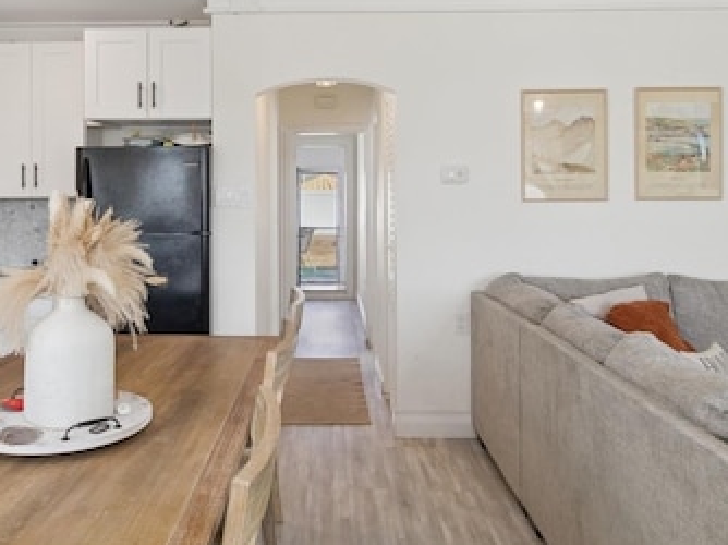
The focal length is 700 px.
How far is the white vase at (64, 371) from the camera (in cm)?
154.5
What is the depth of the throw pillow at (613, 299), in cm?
347.3
